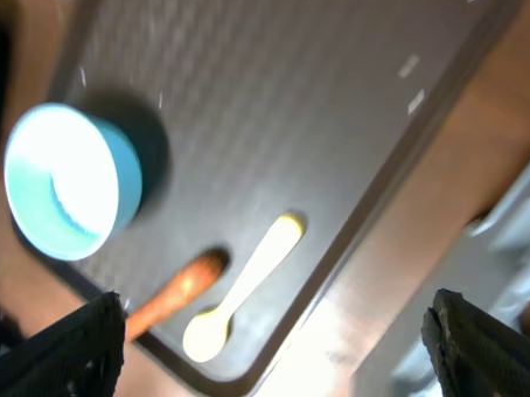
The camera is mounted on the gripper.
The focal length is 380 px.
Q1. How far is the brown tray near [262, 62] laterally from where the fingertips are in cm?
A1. left: 0.7 centimetres

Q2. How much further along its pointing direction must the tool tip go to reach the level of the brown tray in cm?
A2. 22.3 centimetres

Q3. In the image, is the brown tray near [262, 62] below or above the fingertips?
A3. above

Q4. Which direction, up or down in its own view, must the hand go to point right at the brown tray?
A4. up

